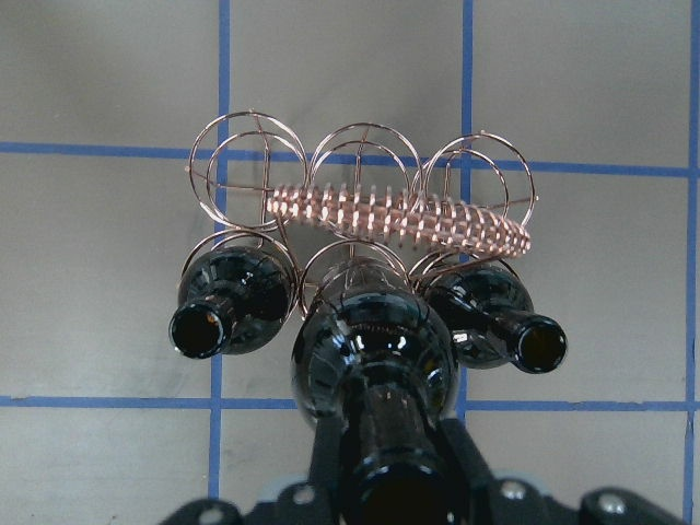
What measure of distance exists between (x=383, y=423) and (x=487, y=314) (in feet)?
0.575

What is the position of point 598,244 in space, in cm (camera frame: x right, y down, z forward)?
(24.2, -1.5, 50.5)

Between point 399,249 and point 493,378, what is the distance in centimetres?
15.9

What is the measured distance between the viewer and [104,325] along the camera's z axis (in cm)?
47.5

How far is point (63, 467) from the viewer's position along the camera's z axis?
18.59 inches

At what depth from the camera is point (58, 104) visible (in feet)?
1.547

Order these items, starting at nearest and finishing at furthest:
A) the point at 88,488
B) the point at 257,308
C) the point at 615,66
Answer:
the point at 257,308, the point at 88,488, the point at 615,66

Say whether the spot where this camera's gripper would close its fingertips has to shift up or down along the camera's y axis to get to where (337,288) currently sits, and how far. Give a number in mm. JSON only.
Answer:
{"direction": "up", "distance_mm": 46}

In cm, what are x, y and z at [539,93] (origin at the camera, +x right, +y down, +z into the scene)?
(18.2, -16.5, 50.1)

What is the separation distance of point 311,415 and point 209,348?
2.40 inches

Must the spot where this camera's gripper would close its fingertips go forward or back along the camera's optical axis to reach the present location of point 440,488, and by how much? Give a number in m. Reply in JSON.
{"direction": "back", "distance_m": 0.043}

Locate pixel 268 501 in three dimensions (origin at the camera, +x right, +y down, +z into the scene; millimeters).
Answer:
(-20, 56, 116)

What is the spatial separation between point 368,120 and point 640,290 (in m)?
0.321

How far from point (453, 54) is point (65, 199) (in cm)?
39.6

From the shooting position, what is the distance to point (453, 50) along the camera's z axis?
0.496 m

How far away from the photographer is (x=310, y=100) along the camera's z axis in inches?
19.16

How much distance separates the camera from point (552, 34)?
0.502 meters

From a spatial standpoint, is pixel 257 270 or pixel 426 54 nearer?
pixel 257 270

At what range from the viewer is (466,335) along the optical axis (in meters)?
0.321

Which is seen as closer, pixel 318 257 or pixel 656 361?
pixel 318 257

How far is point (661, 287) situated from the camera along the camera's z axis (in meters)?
0.509

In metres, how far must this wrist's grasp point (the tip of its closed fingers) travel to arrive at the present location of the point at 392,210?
0.084

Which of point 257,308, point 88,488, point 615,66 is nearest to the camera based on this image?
point 257,308

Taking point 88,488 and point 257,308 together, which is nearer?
point 257,308

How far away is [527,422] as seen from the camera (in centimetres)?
50.1

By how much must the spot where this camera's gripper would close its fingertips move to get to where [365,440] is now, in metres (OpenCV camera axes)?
(-0.008, -0.013, -0.028)

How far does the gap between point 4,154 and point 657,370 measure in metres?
0.668
